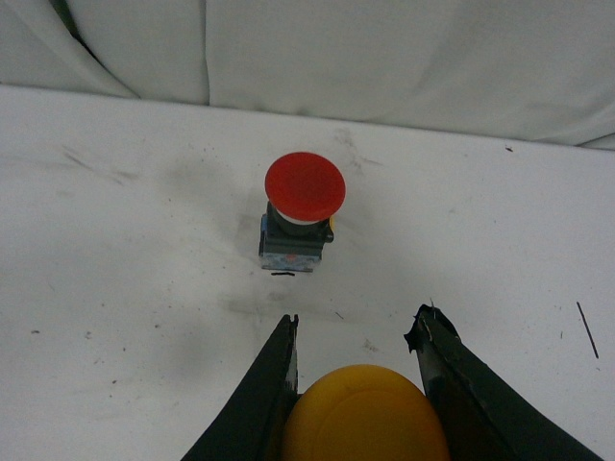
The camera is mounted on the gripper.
depth from camera for the red-capped switch near (303, 206)
(in centimetres) approximately 17.6 cm
The spot at (179, 57) is how far from the camera, in centimetres? approximately 23.7 cm
does the spot at (164, 429) sit further than 44 cm away from the lens
Yes or no? no
What's the camera depth reading for the spot at (488, 286), in centimetres? approximately 26.0 cm
How far does the spot at (221, 167) lie from the point of view of this shot, in centimetres? approximately 26.5 cm
Along the viewing direction, how far away is the spot at (442, 84), in centimetres? approximately 26.0 cm
distance from camera to the spot at (571, 46), in centimetres? approximately 22.7 cm
How far back from the lens is the spot at (164, 446), in centimetres? approximately 18.5 cm
